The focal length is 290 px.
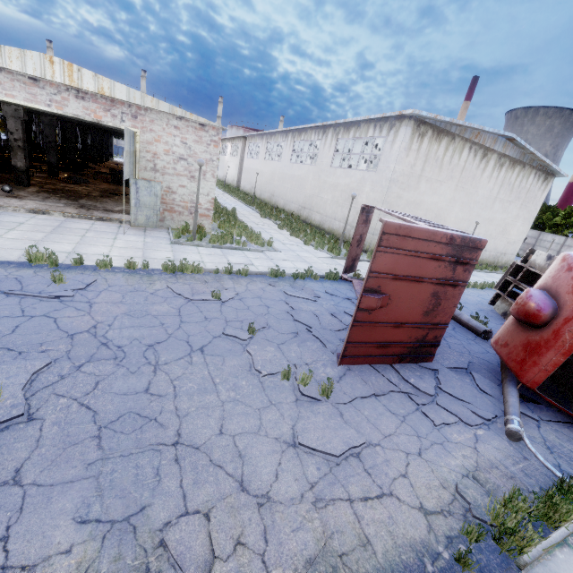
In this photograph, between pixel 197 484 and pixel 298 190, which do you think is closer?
pixel 197 484

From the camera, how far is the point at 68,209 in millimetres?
13289

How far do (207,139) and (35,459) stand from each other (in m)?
13.5

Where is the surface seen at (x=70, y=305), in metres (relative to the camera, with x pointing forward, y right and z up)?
(6.19, -4.67, -0.42)

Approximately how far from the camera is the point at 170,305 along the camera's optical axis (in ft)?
23.2

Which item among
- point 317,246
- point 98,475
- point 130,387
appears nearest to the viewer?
point 98,475

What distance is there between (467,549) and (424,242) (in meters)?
4.44

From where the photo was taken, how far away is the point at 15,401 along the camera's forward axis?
3730 mm

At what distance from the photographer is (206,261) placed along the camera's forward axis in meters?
10.7

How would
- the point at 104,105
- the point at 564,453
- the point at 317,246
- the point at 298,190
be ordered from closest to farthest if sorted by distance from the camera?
the point at 564,453, the point at 104,105, the point at 317,246, the point at 298,190

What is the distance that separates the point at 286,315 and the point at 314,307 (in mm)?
1255

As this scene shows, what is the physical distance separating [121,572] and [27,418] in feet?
7.62

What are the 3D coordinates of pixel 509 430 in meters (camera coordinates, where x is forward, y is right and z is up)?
(5.02, 3.92, -2.52)

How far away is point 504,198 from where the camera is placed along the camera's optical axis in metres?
21.5

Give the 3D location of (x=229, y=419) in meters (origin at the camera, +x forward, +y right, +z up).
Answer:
(4.28, -0.85, -1.99)

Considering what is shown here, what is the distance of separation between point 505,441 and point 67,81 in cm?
1687

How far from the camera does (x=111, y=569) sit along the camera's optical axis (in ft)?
8.29

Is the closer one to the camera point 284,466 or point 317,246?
point 284,466

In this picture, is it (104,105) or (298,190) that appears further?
(298,190)

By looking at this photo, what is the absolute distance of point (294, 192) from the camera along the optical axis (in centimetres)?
2808

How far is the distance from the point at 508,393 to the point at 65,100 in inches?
669

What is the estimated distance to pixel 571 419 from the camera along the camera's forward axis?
5.96 m

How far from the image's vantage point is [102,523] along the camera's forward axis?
2820 mm
